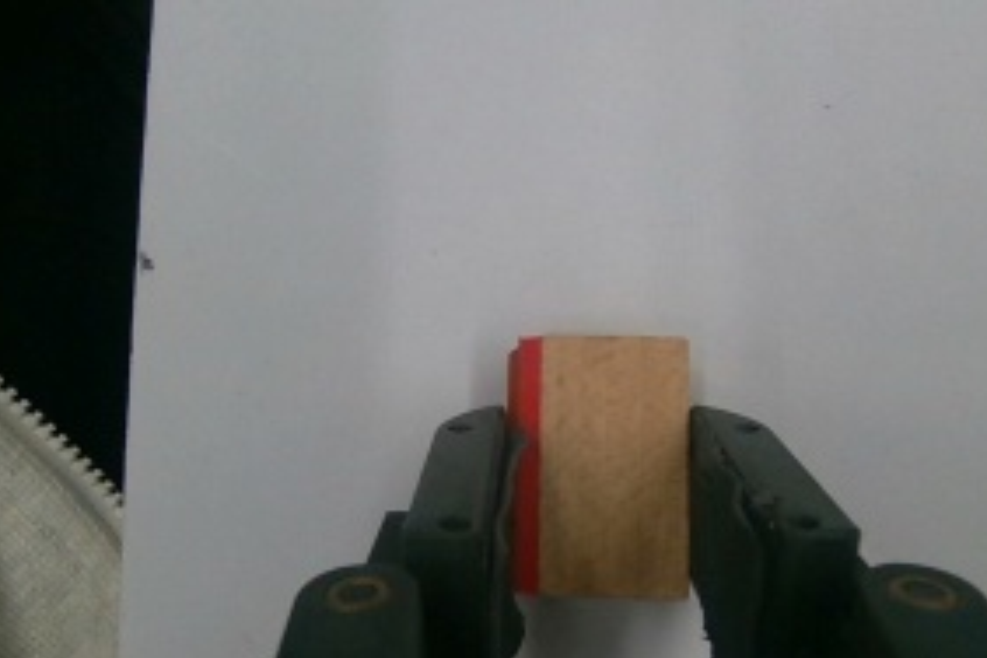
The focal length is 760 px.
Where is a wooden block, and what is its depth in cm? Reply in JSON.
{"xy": [600, 467], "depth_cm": 8.7}
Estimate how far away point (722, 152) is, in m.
0.122
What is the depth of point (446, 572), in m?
0.069
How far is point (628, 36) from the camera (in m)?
0.125
